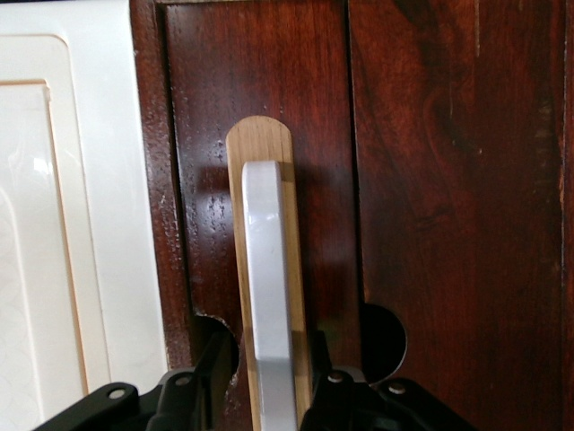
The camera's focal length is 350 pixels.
Prompt: Is point (x=231, y=163) nearer to the camera than the white bar handle at (x=268, y=296), or the other way round?
1. point (x=231, y=163)
2. the white bar handle at (x=268, y=296)
Response: 2. the white bar handle at (x=268, y=296)

Prompt: Measured from the camera, is point (x=245, y=187) farther than point (x=329, y=138)?
1. No
2. Yes
Response: 1. No

Prompt: How far into the scene is point (x=499, y=37), counting from the camera?
1. 35.4 cm
2. 23.3 cm
3. 15.4 cm
Response: 3. 15.4 cm

Prompt: depth from camera for point (x=283, y=46)
1. 15.3 cm
2. 25.0 cm
3. 9.3 cm
4. 40.9 cm
Response: 1. 15.3 cm

Prompt: Does the gap between the lens and point (x=202, y=298) exceed 10 cm?
1. Yes
2. No
Response: 1. Yes

